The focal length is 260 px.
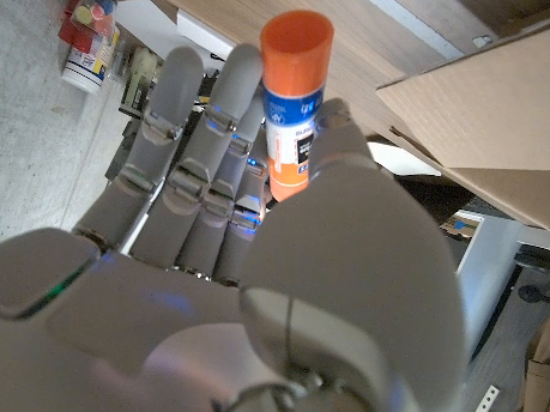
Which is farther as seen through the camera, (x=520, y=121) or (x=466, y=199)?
(x=466, y=199)

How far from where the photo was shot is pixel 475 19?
283 millimetres

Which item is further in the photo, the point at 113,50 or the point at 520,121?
the point at 113,50

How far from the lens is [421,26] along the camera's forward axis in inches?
12.27

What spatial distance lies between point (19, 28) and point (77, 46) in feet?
0.453

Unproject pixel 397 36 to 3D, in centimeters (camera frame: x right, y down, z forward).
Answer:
(13.8, -18.2, 33.5)

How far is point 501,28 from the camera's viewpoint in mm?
282

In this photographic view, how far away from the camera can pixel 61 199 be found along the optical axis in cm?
111.7

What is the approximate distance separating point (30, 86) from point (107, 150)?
3.569 feet

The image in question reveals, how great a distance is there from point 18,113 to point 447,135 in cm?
90.4

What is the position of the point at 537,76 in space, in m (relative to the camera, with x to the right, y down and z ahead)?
(0.134, -0.063, 0.161)

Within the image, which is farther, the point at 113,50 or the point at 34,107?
the point at 113,50

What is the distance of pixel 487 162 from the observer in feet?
0.741

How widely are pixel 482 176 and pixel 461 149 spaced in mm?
46

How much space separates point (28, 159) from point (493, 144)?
1.063 m

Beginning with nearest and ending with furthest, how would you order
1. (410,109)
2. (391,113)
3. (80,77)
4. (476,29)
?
(410,109) < (476,29) < (391,113) < (80,77)

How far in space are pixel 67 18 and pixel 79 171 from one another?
81.5cm

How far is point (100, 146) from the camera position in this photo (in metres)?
1.411

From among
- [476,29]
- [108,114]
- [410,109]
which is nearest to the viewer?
[410,109]

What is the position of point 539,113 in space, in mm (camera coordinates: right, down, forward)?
(147, -49, 175)

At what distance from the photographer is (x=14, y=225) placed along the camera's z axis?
78.9 centimetres

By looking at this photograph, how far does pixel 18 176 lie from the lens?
70.7 cm

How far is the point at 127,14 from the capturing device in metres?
0.661
